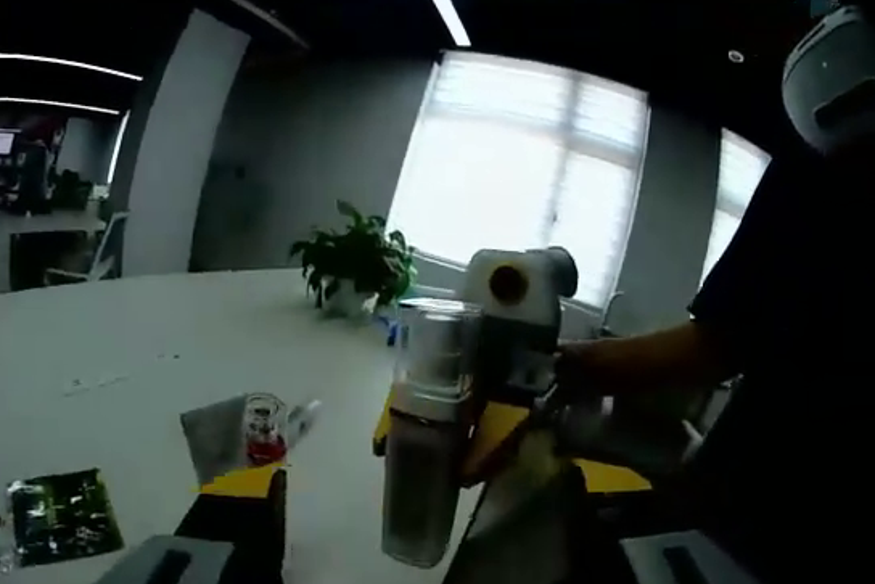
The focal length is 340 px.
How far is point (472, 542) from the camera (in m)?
0.35
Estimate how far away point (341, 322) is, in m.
1.03
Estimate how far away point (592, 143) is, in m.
2.14
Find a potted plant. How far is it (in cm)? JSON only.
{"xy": [353, 264], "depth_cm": 102.6}
